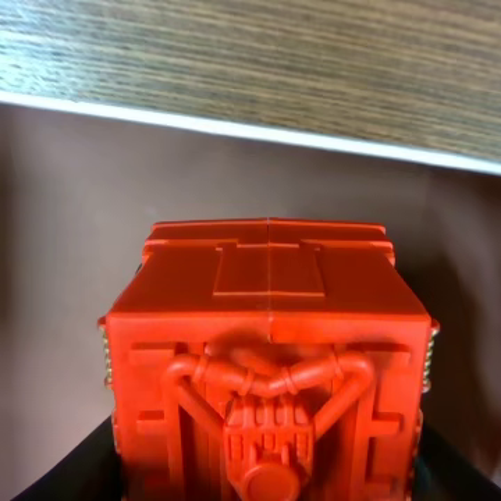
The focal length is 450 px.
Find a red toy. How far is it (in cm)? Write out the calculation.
Position in the image: (270, 327)
Edge pixels: (107, 359), (427, 359)
Size in pixels = 427 - 107 = 320 px
True size ~ 4.6 cm
Depth = focal length * true size / size in pixels = 450 * 4.6 / 320 = 6.5 cm
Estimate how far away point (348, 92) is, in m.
0.15
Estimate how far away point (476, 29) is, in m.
0.15
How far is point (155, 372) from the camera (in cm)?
6.4
